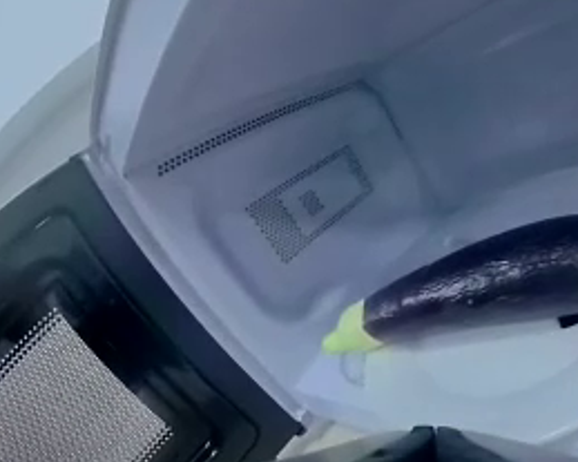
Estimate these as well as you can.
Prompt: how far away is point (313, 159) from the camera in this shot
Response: around 30 cm

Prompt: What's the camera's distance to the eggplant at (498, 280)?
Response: around 13 cm

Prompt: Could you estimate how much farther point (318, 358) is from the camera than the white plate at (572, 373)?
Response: around 15 cm

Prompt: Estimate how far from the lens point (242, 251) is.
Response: around 25 cm

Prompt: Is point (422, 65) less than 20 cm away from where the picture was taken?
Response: no

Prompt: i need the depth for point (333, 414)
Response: around 22 cm

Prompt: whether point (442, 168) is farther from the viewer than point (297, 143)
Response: yes

